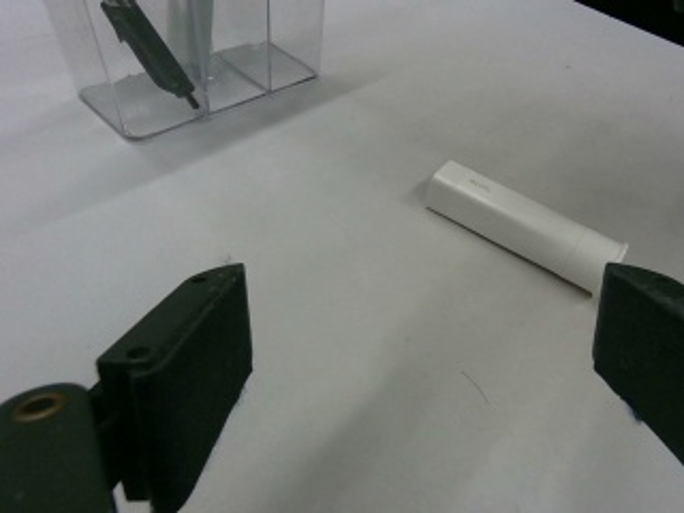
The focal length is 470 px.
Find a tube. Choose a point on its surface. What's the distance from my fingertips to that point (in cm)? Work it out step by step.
Where the fingertips would meet: pixel (426, 287), depth ≈ 11.4 cm
Tube: pixel (522, 225), depth ≈ 20.3 cm
Ahead = object depth − fingertip depth = 20.3 − 11.4 = 8.9 cm
Right of the fingertips ≈ 5.0 cm
Down from the fingertips ≈ -2.1 cm
Distance = √(ahead² + right² + down²) = √(8.9² + 5.0² + (-2.1)²) = 10.4 cm
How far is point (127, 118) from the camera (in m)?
0.22
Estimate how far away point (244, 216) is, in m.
0.21
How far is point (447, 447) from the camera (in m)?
0.15
